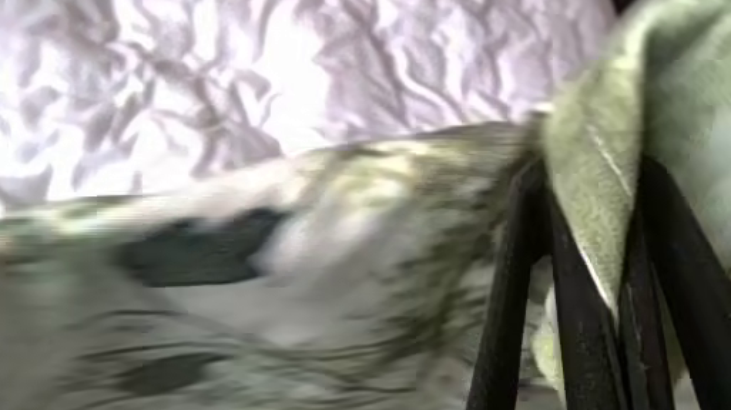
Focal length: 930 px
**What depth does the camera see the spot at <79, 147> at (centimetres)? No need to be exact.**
71 centimetres

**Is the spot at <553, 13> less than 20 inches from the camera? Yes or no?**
no

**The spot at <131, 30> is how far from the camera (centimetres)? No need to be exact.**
80 centimetres

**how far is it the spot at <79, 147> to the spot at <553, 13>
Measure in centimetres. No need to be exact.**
55 centimetres

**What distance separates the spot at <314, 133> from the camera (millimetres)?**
805 millimetres

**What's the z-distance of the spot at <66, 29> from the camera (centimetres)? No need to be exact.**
77 centimetres

